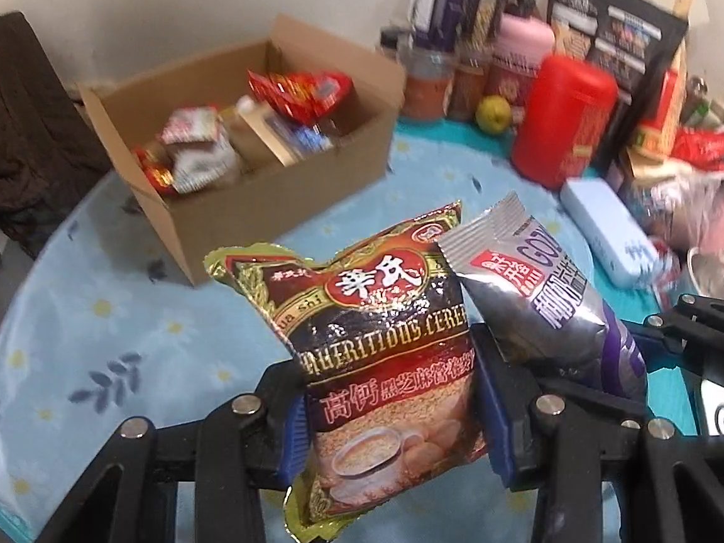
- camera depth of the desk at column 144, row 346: 8.9 inches.
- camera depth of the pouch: 3.9 inches.
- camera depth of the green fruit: 19.7 inches.
